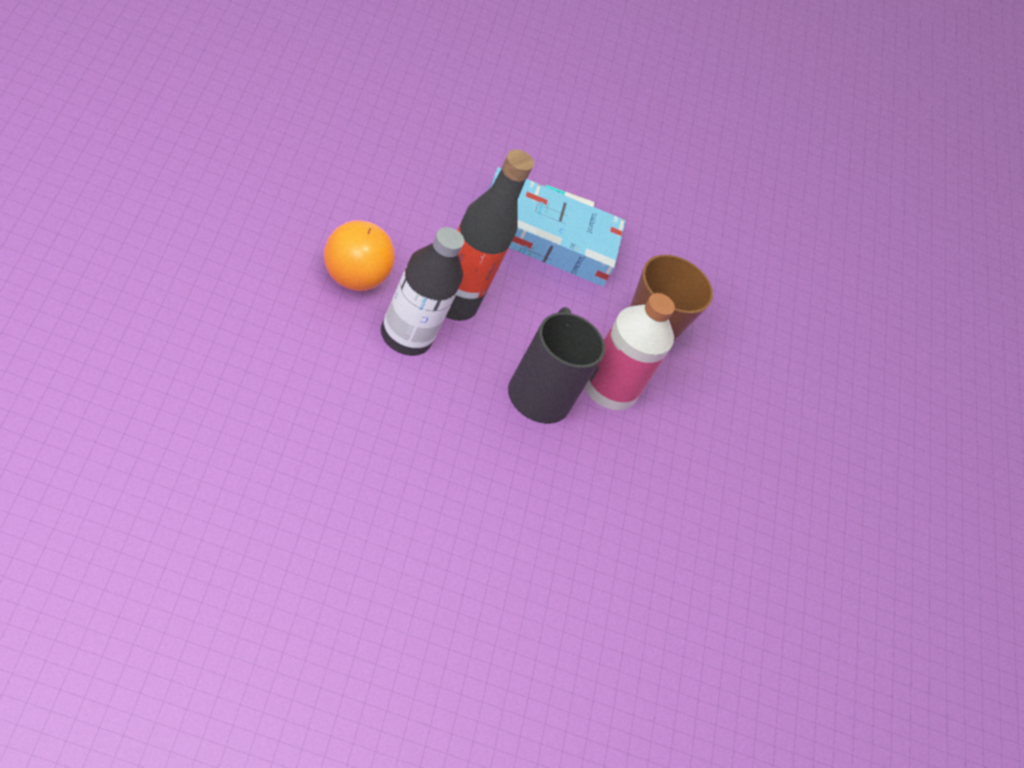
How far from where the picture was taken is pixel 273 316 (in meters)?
1.736

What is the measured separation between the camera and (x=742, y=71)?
91.33 inches

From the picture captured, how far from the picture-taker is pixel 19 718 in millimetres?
1365

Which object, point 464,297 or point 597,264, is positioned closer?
point 464,297

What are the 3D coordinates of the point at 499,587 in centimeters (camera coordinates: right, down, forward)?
(-1.3, 20.6, 161.7)

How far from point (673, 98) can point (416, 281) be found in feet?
2.270

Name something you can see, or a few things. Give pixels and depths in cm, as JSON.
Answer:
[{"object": "mug", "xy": [550, 377], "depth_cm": 171.5}]

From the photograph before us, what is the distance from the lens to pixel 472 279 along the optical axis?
1770 mm

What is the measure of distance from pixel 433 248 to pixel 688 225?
1.652 ft

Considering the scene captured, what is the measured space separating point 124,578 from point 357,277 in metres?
0.446

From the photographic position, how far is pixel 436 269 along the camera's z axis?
1676mm

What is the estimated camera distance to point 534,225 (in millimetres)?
1910

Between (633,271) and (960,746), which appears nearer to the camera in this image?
(960,746)

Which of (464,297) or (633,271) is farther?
(633,271)

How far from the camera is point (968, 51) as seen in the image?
256.8 cm

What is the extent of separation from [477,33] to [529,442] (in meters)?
0.683

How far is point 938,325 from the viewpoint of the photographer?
6.933ft

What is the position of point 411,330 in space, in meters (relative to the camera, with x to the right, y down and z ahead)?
(-0.109, -0.058, 1.734)
